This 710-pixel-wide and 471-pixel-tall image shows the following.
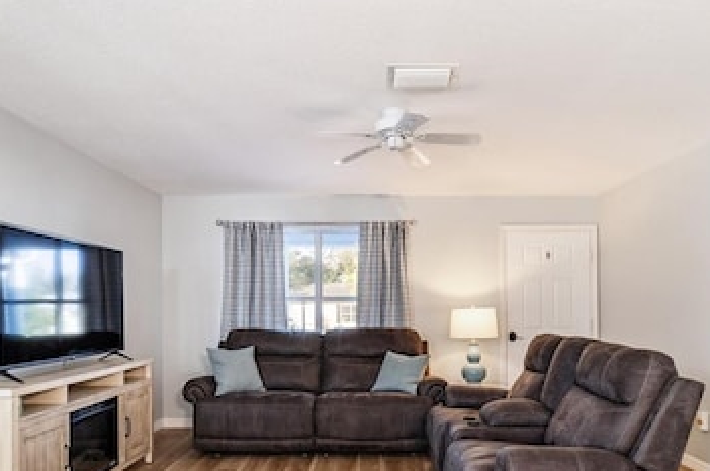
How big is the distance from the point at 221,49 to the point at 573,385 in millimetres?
2658

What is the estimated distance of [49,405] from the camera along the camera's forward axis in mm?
3063

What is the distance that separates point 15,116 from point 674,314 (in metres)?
4.83

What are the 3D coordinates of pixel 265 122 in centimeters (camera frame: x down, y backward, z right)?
(-68, -353, -55)

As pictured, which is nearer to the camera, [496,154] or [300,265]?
[496,154]

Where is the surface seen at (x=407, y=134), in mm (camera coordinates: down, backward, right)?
(-567, -3248, 319)

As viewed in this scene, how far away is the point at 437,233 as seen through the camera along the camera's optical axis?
5.63 meters

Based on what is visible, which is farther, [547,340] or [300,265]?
[300,265]

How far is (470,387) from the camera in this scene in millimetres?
4099

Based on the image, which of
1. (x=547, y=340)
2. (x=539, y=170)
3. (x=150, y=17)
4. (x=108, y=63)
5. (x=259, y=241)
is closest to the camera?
(x=150, y=17)

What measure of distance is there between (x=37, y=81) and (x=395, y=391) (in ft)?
11.1

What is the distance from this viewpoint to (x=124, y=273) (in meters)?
4.77

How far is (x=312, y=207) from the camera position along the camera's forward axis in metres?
5.70

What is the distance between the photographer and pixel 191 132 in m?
3.76

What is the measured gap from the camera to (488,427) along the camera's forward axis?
3115 mm

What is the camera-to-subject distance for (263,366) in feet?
16.3

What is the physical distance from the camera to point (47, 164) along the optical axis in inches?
150

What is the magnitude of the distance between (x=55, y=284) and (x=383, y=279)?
2.98 meters

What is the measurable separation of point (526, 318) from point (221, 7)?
437 cm

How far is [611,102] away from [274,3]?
79.2 inches

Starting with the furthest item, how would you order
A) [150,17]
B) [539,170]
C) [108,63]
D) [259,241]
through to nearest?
[259,241] > [539,170] > [108,63] > [150,17]

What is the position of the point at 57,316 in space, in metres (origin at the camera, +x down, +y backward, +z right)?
(0.53, -3.42, -1.85)

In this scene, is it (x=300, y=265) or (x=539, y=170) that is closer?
(x=539, y=170)
